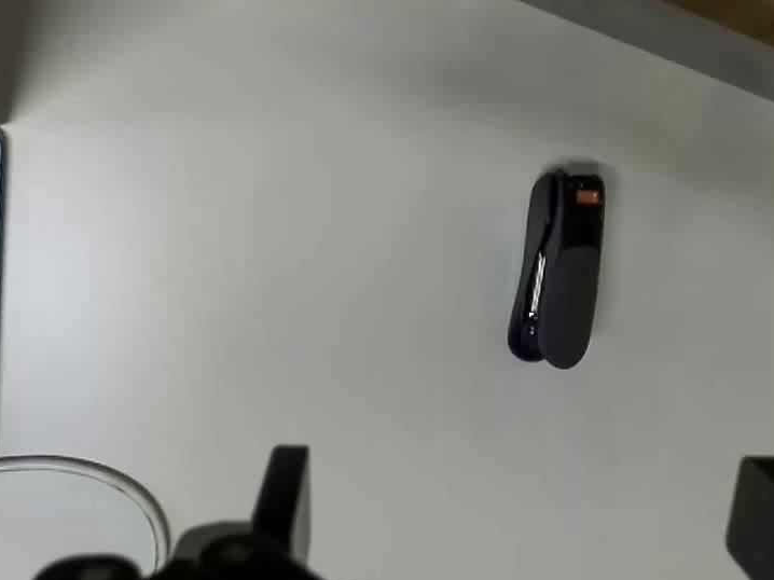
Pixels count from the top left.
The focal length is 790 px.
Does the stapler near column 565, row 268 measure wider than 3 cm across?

Yes.

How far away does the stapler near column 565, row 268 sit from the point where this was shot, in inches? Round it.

20 in.

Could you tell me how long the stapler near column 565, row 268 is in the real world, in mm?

125 mm.

